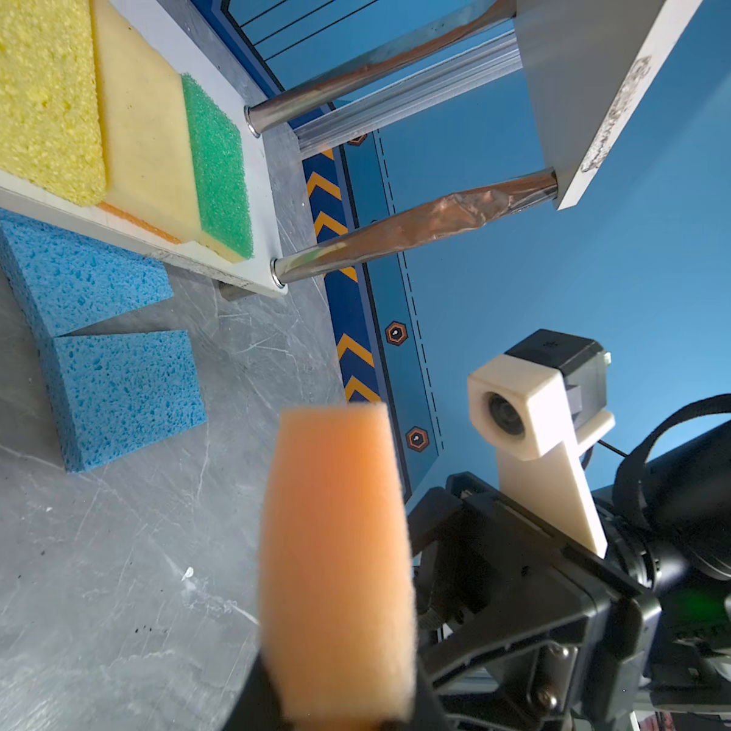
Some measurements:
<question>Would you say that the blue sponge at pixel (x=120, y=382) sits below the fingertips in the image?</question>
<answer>no</answer>
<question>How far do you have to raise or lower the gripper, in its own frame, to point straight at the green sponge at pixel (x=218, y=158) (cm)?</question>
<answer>up: 7.5</answer>
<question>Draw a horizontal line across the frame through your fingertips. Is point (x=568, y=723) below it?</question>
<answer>yes</answer>
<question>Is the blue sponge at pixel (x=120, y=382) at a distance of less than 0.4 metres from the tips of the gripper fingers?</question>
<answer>yes</answer>
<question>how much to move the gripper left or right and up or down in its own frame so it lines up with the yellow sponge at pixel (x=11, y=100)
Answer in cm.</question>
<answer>left: 13.6, up: 10.2</answer>
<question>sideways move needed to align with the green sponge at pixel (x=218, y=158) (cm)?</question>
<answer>left: 8.7</answer>
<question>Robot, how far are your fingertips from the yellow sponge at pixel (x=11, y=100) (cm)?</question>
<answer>22.2</answer>
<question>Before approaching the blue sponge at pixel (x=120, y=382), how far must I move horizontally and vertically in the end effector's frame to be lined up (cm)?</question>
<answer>left: 14.3, down: 5.1</answer>
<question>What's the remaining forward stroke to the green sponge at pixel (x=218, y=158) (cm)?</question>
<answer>29.3</answer>
